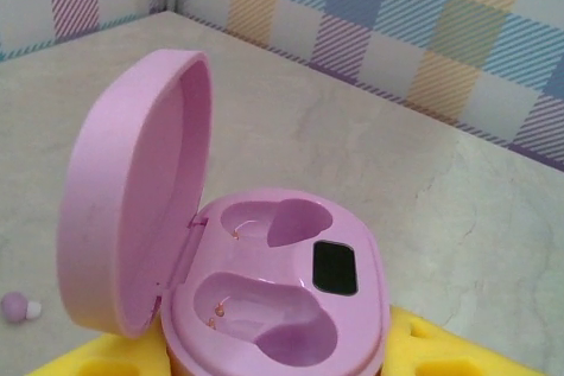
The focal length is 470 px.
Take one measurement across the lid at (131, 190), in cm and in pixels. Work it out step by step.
True size ≈ 4.5 cm
Endpoints: (99, 330), (165, 50)
Size in pixels = √((165 − 99)² + (330 − 50)²) = 288 px
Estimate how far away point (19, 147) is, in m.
0.460
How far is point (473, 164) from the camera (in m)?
0.611
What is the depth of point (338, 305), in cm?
7.8
